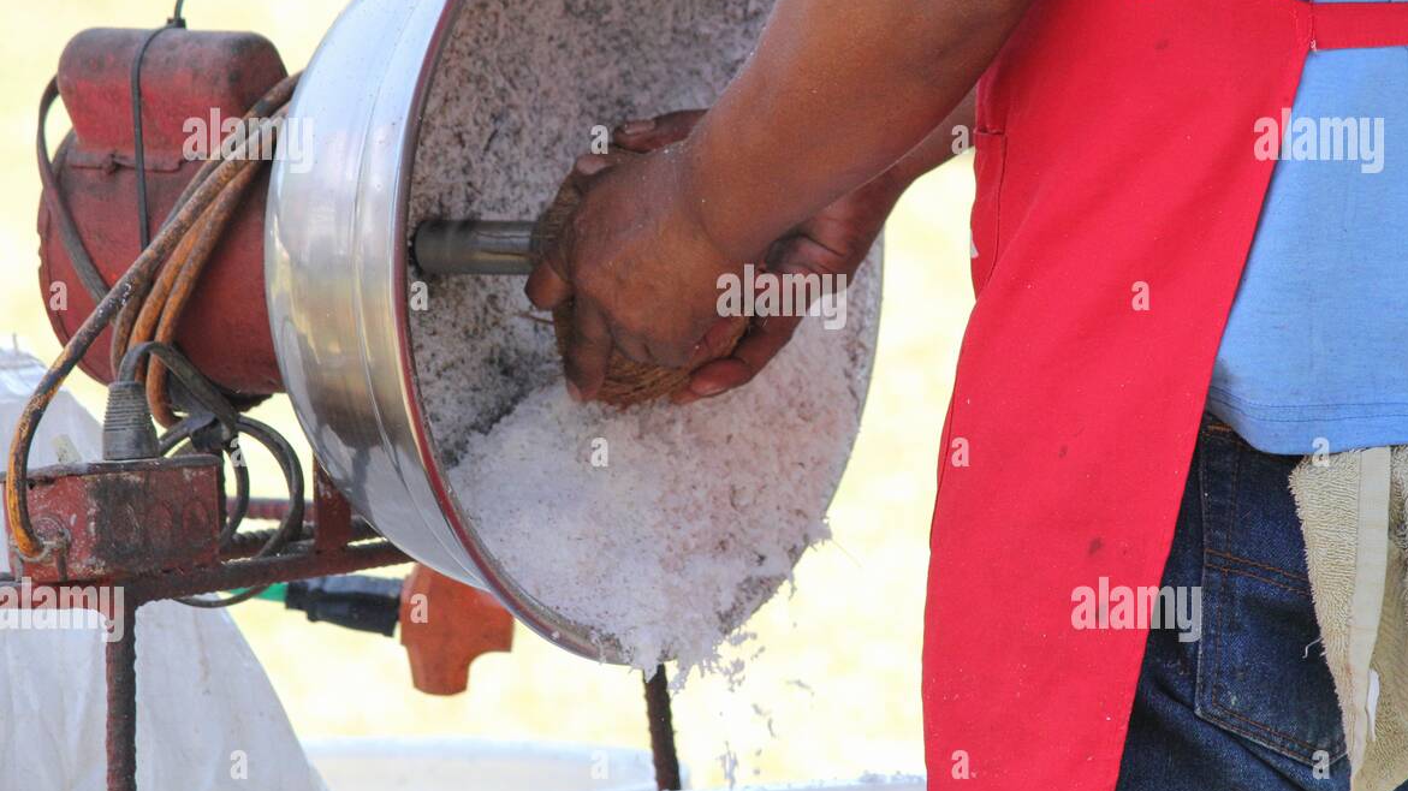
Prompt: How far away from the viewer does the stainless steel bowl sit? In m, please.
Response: The stainless steel bowl appears at a camera distance of 1.37 meters.

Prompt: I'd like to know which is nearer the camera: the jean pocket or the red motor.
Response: Between the jean pocket and the red motor, the one more in the foreground is the jean pocket.

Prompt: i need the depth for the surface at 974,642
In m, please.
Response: The estimated depth of the surface at 974,642 from the camera is 1.26 meters.

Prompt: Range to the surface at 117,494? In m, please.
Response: The depth of the surface at 117,494 is 1.41 meters.

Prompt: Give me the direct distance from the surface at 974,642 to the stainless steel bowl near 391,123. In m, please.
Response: The direct distance between the surface at 974,642 and the stainless steel bowl near 391,123 works out to 0.40 meters.

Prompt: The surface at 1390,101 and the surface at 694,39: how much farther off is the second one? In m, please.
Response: The extra depth of the surface at 694,39 over the surface at 1390,101 is 0.54 meters.

